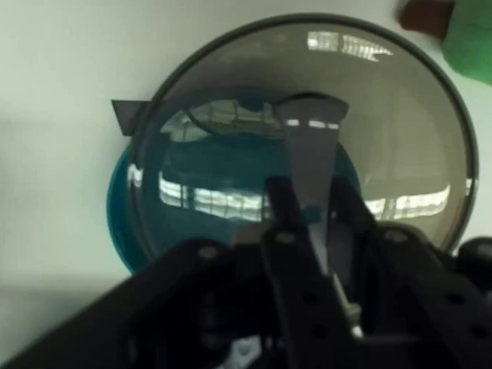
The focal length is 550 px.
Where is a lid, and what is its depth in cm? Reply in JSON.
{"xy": [309, 100], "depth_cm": 16.6}
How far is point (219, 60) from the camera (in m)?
0.172
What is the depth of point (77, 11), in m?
0.235
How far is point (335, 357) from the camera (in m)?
0.082
